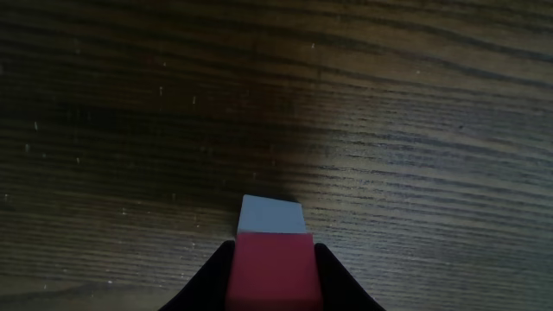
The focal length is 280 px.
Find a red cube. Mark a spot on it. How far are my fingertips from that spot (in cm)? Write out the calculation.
Where the fingertips would meet: at (271, 259), depth ≈ 9.6 cm
Red cube: at (273, 281), depth ≈ 7.1 cm
Ahead = object depth - fingertip depth = 7.1 - 9.6 = -2.5 cm
Right of the fingertips ≈ 0.1 cm
Down from the fingertips ≈ -0.4 cm
Total distance = √(ahead² + right² + down²) = √((-2.5)² + 0.1² + (-0.4)²) = 2.5 cm
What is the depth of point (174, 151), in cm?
11.6
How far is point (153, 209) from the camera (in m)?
0.125
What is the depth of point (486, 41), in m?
0.104
